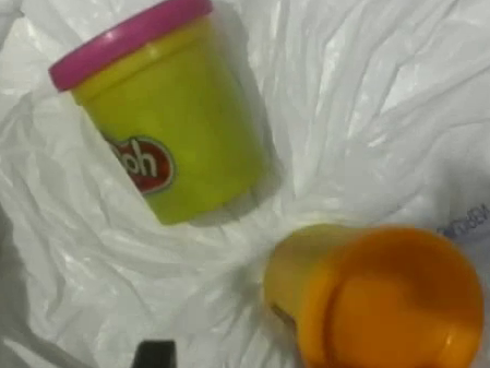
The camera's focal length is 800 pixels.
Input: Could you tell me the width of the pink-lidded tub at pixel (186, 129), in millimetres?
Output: Around 40 millimetres, I'd say.
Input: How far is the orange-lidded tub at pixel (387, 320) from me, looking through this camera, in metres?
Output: Around 0.204 metres.
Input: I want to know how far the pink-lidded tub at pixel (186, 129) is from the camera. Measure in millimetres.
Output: 216 millimetres from the camera.
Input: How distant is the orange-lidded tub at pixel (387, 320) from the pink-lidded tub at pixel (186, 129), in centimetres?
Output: Around 7.4 centimetres, point to point.
